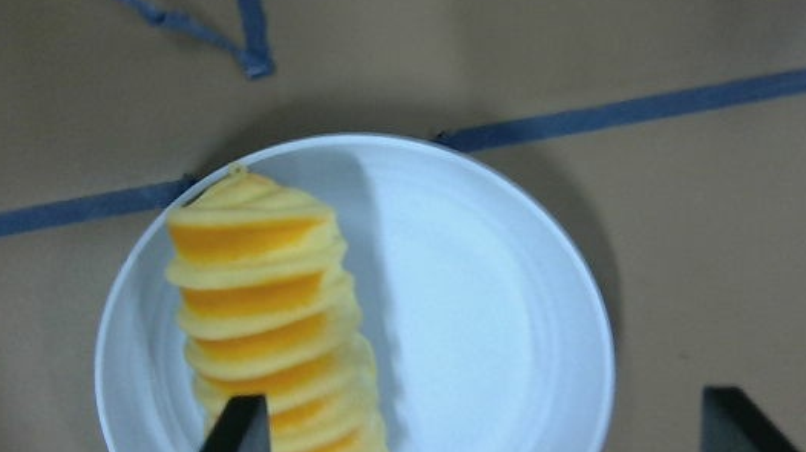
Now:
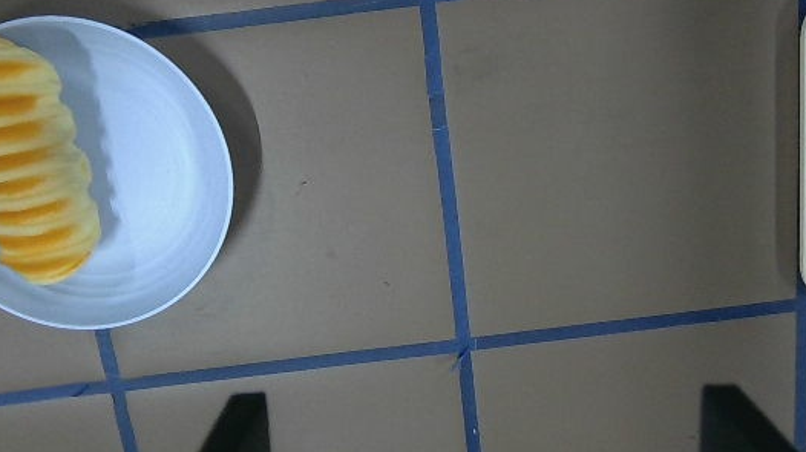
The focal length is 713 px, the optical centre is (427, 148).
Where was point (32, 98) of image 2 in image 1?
[317, 276]
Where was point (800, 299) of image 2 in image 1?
out of view
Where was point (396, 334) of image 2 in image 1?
out of view
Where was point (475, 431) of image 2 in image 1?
out of view
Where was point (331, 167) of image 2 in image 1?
[730, 332]
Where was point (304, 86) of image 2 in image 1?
[695, 213]
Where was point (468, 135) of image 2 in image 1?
out of view
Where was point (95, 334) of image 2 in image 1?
out of view
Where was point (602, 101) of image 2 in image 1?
out of view
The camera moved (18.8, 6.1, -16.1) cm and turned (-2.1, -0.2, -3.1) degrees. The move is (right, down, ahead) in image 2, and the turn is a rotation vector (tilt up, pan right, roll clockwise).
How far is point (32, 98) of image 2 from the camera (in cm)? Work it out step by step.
Match in image 1: (317, 276)
Lens distortion: small
Corrected for the turn = (317, 276) rotated by (2.1, 0.2, 3.1) degrees = (314, 243)
Parallax in x = 314 - 32 = 282 px
Pixels from centre = 314 - 427 = -113 px
Depth = (focal length * move right - pixels from centre * move ahead) / parallax = (713 * 18.8 - (-113) * (-16.1)) / 282 = (13404.4 - 1819.3) / 282 = 11585.1 / 282 = 41.1 cm
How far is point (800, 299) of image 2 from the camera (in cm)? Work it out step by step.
Match in image 1: out of view, so can't triangulate
Estimated depth: about 49.5 cm
